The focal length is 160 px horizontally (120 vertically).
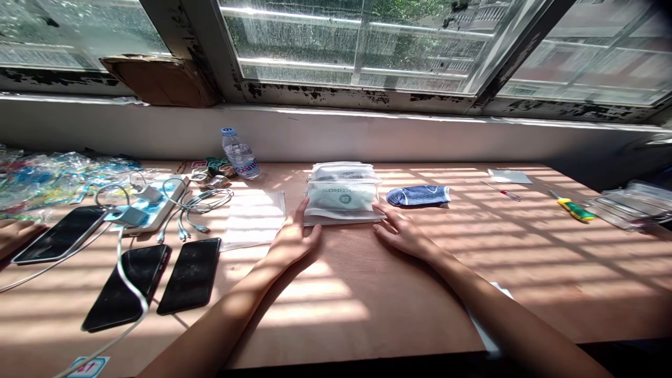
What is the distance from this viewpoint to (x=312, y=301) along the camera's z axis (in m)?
0.29

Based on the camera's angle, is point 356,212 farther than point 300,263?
Yes

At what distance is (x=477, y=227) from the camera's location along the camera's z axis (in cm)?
42.7

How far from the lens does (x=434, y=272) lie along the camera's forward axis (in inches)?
13.22

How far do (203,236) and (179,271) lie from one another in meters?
0.09

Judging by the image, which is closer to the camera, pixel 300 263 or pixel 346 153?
pixel 300 263

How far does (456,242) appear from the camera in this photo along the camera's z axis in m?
0.39

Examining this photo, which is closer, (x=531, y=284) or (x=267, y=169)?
(x=531, y=284)

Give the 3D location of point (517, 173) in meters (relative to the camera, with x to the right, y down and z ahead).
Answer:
(0.680, -0.081, 0.616)

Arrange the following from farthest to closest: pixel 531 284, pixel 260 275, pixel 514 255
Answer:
pixel 514 255 → pixel 531 284 → pixel 260 275

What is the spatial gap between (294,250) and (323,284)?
10.2cm

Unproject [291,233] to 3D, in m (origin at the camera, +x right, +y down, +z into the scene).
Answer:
(-0.085, 0.113, 0.322)

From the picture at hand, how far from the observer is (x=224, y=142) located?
44.7cm

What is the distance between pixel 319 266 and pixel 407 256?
0.630 ft

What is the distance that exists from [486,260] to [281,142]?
0.69 meters

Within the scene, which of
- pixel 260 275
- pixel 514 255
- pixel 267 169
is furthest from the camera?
pixel 267 169

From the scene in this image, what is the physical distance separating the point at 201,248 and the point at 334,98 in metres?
0.62

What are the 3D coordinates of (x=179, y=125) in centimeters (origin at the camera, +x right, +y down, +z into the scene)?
(-46.0, -25.1, 48.6)

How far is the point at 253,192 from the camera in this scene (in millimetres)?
492

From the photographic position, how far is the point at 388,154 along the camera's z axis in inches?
24.43

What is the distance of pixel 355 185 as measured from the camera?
0.42 meters

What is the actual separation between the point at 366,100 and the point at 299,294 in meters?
0.68

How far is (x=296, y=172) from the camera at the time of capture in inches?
22.65
